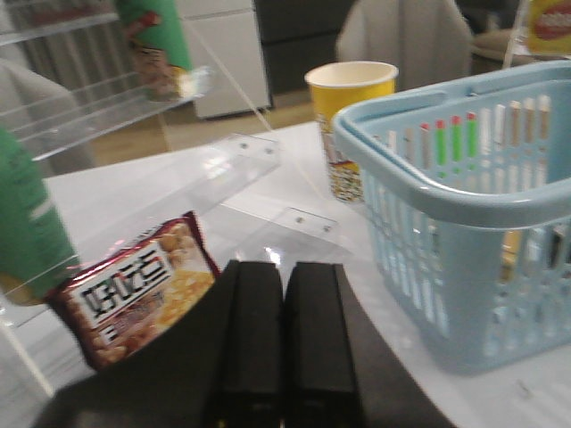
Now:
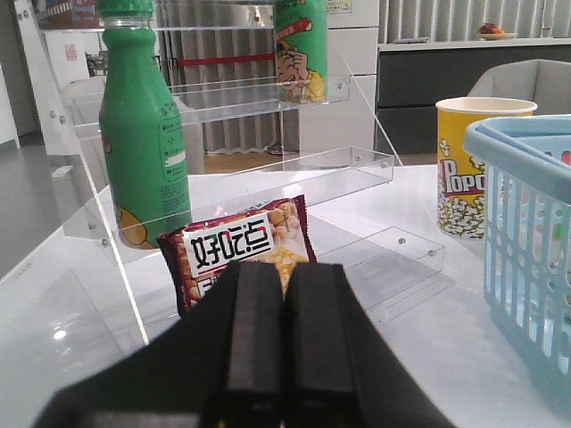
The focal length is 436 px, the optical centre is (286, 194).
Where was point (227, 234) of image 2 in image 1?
[119, 275]
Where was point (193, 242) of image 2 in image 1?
[83, 294]
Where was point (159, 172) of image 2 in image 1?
[27, 228]
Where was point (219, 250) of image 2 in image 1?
[115, 293]
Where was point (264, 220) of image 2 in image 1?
[156, 250]
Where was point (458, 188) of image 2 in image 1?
[341, 159]
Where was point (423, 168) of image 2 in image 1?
[314, 128]
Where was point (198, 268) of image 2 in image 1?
[96, 319]
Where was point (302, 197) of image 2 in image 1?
[191, 214]
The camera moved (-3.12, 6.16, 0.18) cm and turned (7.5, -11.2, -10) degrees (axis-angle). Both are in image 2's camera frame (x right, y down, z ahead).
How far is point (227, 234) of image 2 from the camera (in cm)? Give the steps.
In image 1: (119, 275)
Lens distortion: small
With the camera's turn undone = (119, 275) rotated by (-7.5, 11.2, 10) degrees = (192, 307)
Disparity in y = 307 - 234 = 73 px
Pixels from centre = 307 - 194 = 113 px
Depth = (focal length × move down - pixels from centre × move ahead) / disparity = (436 × 6.16 - 113 × 0.18) / 73 = (2685.76 - 20.34) / 73 = 2665.42 / 73 = 36.5 cm
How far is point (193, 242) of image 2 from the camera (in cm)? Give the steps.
In image 1: (83, 294)
Lens distortion: small
With the camera's turn undone = (83, 294) rotated by (-7.5, 11.2, 10) degrees = (156, 318)
Disparity in y = 318 - 242 = 76 px
Pixels from centre = 318 - 194 = 124 px
Depth = (focal length × move down - pixels from centre × move ahead) / disparity = (436 × 6.16 - 124 × 0.18) / 76 = (2685.76 - 22.32) / 76 = 2663.44 / 76 = 35.0 cm
